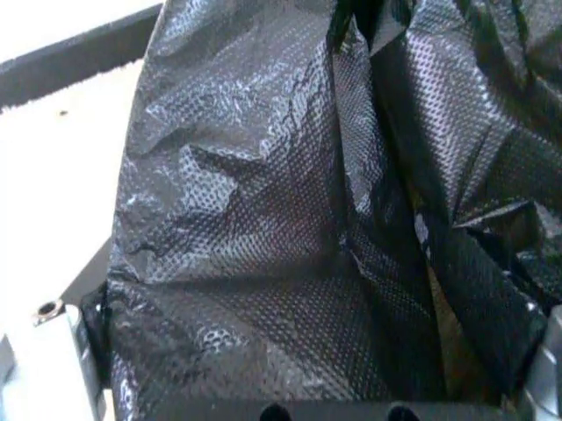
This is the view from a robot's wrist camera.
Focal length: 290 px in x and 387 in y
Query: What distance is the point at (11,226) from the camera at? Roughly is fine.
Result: Somewhere near 36 centimetres.
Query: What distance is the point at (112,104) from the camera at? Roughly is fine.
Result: Somewhere near 39 centimetres.
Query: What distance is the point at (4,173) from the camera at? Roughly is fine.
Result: Somewhere near 37 centimetres.
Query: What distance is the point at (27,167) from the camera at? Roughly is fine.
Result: Somewhere near 38 centimetres.
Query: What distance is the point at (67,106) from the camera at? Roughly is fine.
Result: Somewhere near 39 centimetres.
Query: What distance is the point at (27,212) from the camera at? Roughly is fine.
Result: Somewhere near 36 centimetres.
